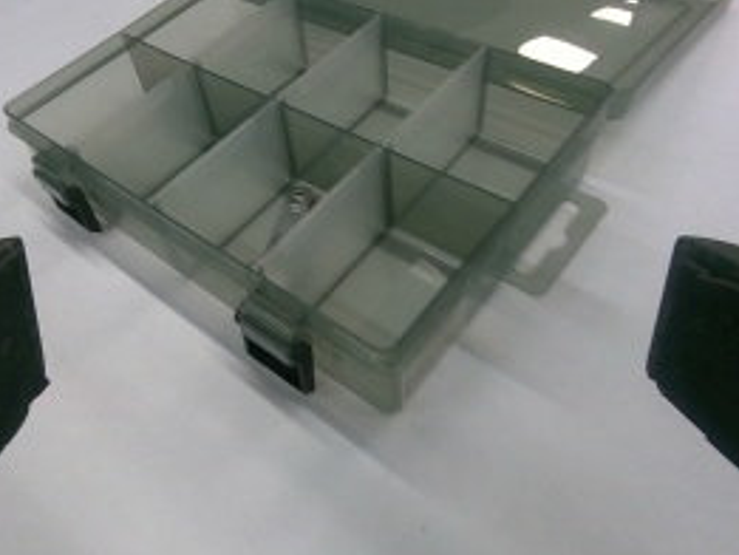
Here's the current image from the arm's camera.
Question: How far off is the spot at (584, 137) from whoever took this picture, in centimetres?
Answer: 20.8 cm.

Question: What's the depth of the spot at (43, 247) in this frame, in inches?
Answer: 9.6 in.

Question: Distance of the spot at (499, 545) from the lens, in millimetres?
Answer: 169 mm.

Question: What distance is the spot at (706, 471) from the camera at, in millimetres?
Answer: 179 mm.

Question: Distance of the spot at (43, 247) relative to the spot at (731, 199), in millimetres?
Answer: 266 mm.

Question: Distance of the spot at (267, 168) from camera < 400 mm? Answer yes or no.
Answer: Yes.

